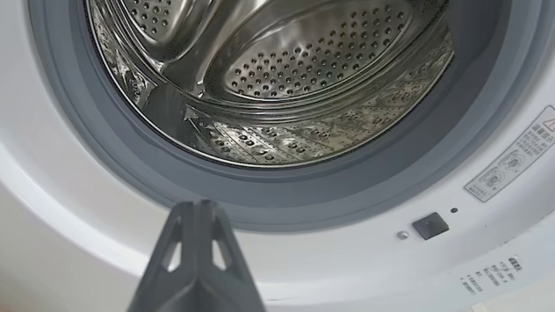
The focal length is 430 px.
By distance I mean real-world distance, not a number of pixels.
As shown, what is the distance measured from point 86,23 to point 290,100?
0.45m

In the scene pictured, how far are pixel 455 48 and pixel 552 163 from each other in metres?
0.11

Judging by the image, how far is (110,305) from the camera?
42.9 cm

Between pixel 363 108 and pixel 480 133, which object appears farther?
pixel 363 108

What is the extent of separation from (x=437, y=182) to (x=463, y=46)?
0.10 meters

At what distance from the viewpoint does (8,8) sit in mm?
282

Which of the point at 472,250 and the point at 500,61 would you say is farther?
the point at 472,250

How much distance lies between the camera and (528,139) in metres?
0.34

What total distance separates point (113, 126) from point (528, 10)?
0.974 feet

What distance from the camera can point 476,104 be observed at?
1.073ft

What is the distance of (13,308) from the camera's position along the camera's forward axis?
1.435 feet

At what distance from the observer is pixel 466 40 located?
350 millimetres

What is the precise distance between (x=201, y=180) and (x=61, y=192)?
0.422ft

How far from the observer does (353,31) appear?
2.338ft

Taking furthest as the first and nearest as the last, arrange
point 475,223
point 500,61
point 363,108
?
point 363,108 → point 475,223 → point 500,61

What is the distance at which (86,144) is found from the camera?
343 millimetres

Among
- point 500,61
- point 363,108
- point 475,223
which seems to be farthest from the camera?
point 363,108

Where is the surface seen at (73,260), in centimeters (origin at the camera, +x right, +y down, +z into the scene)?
(-19.7, 10.2, 38.9)

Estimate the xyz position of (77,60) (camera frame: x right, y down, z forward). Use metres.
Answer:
(-0.149, -0.072, 0.310)

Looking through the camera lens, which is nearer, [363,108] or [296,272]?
[296,272]

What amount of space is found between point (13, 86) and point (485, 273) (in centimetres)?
41.9

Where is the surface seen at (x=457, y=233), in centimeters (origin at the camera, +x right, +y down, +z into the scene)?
(15.1, 6.7, 39.2)

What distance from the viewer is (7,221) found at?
36.2cm
